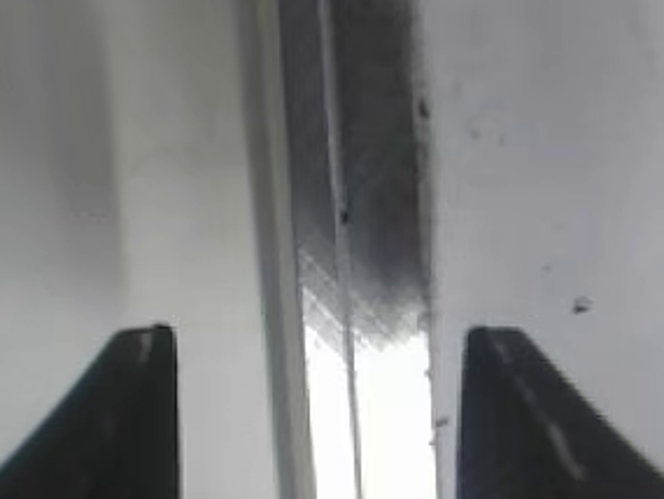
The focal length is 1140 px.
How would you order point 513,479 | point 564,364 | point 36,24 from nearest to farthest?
1. point 513,479
2. point 36,24
3. point 564,364

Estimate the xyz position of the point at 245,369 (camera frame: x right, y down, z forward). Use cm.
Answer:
(-1.1, 1.5, 14.7)

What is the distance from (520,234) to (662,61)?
0.027m

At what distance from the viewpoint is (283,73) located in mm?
133

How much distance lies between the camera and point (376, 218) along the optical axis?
0.142 meters

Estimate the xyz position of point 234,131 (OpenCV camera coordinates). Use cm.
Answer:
(-1.2, -1.4, 13.5)

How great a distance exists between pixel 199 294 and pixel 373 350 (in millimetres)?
24

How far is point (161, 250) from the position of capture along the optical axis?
139 mm

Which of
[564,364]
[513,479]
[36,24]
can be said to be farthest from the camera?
[564,364]

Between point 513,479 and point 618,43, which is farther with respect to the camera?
point 618,43

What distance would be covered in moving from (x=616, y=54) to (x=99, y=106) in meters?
0.063

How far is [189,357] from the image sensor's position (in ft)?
0.476

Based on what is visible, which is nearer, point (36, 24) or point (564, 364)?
point (36, 24)

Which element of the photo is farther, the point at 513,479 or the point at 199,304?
the point at 199,304

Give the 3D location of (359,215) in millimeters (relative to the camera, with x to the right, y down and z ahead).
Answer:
(3, -4, 141)

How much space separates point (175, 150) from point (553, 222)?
4.9 cm

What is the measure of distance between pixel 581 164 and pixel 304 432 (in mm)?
49

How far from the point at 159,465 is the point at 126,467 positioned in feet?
0.046

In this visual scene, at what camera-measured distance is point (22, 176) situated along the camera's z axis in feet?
0.434

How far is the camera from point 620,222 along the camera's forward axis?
14.8 cm

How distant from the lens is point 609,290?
15.2cm

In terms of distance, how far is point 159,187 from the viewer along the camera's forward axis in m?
0.136

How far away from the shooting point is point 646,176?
0.146 metres
